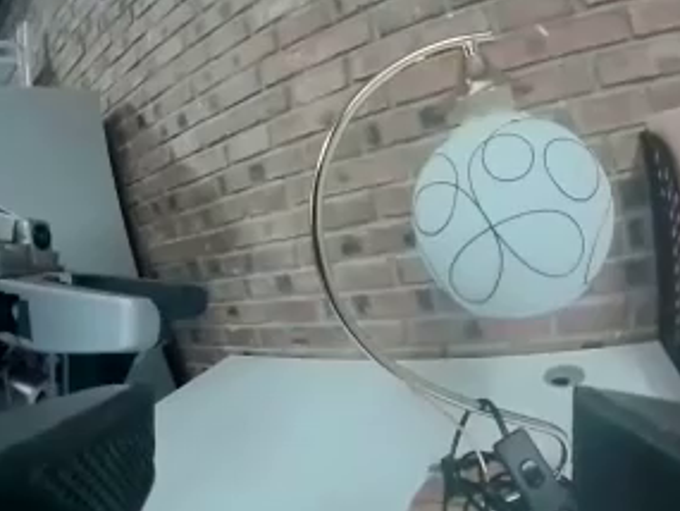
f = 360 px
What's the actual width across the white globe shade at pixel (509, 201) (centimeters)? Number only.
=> 11.5
